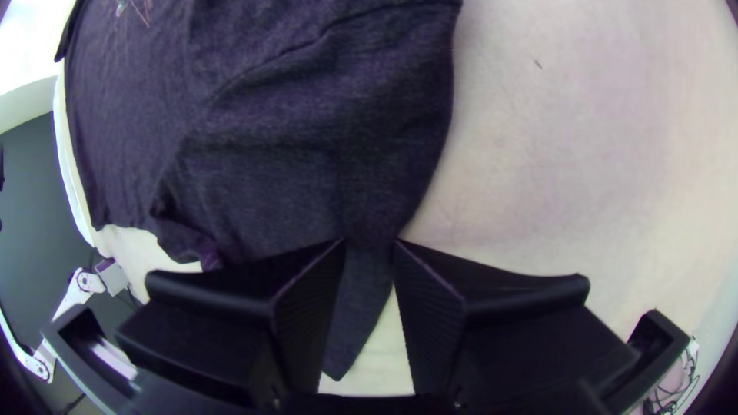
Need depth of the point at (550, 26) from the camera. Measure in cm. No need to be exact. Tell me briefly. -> Relative to the camera, the point at (550, 26) sits at a depth of 7 cm.
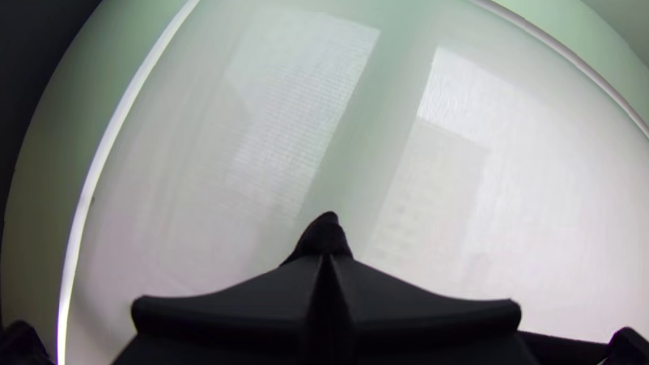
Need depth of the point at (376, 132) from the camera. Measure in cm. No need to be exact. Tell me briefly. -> Relative to the camera, the point at (376, 132) sits at a depth of 46 cm.
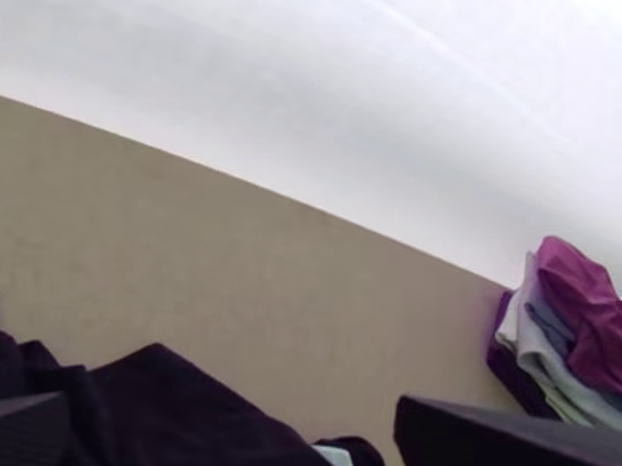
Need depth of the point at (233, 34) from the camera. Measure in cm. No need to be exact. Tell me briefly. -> Relative to the camera, the point at (233, 34) sits at a depth of 48 cm.
